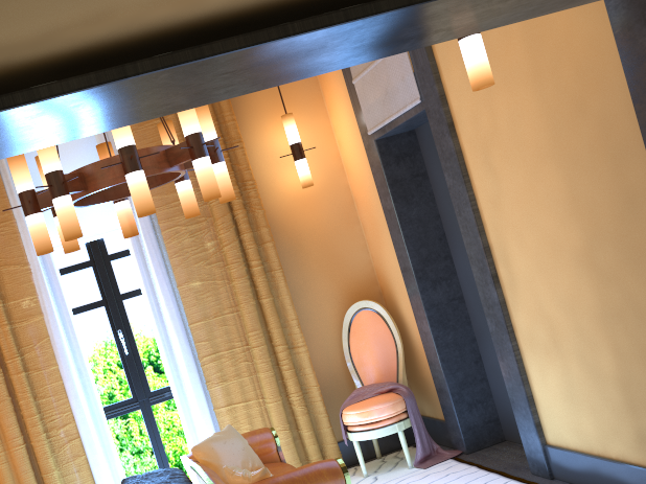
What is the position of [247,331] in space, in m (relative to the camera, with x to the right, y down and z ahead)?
(-0.53, 0.63, 6.45)

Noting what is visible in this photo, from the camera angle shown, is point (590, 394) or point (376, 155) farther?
point (376, 155)

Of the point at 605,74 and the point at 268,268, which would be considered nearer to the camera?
the point at 605,74

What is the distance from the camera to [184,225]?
6427mm

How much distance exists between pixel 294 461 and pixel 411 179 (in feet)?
6.89

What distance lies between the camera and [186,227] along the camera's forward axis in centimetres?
643

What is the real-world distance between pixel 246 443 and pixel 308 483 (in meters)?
1.35

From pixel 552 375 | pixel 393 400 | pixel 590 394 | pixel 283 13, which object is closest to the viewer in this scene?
pixel 283 13

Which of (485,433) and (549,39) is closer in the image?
(549,39)

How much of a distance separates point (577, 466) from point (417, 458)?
1.52 meters

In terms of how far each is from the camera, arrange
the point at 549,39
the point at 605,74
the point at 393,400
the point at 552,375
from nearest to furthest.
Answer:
the point at 605,74 < the point at 549,39 < the point at 552,375 < the point at 393,400

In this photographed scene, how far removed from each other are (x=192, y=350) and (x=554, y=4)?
13.1 ft

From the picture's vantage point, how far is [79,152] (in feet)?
21.8

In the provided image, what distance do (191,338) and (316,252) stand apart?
1121mm

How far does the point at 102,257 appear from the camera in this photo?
6.65 m

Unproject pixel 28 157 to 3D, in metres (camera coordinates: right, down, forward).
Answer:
(-2.10, -0.61, 6.55)

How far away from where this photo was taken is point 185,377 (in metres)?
6.34

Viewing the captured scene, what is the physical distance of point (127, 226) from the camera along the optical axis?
5038 millimetres

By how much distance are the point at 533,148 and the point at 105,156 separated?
2.24 metres

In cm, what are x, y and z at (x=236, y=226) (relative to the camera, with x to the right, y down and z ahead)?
(-61, -11, 653)

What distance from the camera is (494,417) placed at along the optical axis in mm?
6226

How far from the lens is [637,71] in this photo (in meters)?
3.31

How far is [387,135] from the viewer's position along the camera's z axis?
6097 mm
